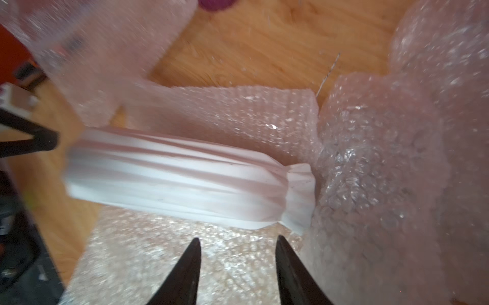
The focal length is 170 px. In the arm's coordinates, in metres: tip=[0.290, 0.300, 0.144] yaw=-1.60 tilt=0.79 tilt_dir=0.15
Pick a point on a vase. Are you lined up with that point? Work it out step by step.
Vase: pixel (185, 179)
Spot straight below the gripper: (258, 224)
Offset right in the picture ≈ -0.061 m
Offset up in the picture ≈ 0.042 m
Picture right, in the arm's axes = (cos(yaw), sin(yaw)) = (cos(-1.60), sin(-1.60)) = (-0.029, -1.000)
Picture up, in the arm's axes = (-sin(yaw), cos(yaw)) = (1.000, -0.029)
Move = offset right × picture right + offset up × picture up = -0.061 × (-0.029, -1.000) + 0.042 × (1.000, -0.029) = (0.044, 0.060) m
Goal = tip + move = (0.290, 0.300) + (0.044, 0.060) = (0.334, 0.360) m
Distance to move = √(0.044² + 0.060²) = 0.074 m
Lined up (within 0.02 m)? 0.074 ≥ 0.02, so no
